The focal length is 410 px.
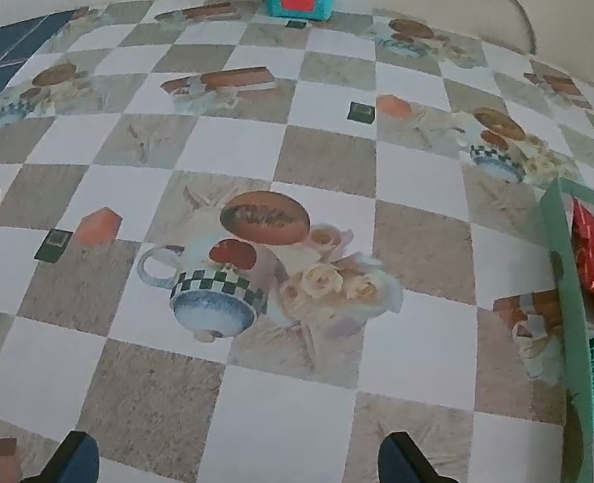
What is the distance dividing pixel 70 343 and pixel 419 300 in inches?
7.69

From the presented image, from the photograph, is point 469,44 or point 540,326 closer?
point 540,326

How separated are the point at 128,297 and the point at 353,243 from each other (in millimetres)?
132

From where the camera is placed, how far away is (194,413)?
17.5 cm

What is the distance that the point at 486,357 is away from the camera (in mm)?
203

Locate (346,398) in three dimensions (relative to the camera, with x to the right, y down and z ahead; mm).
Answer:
(26, 75, 186)

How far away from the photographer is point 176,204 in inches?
9.72

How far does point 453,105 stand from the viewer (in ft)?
1.10

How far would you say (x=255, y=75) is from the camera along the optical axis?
0.34m

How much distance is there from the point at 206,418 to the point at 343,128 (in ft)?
0.73

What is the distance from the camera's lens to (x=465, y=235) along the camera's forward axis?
0.25 meters

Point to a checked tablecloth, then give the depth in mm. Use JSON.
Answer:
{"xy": [238, 403], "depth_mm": 180}

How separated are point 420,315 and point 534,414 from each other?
0.09 metres

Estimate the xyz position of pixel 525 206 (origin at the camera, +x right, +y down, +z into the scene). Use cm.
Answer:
(17.4, -3.5, 27.3)

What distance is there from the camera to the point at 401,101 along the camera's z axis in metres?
0.33

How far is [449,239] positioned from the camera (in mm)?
247

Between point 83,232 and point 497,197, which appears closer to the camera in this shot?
point 83,232

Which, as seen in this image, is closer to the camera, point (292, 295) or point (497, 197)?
point (292, 295)
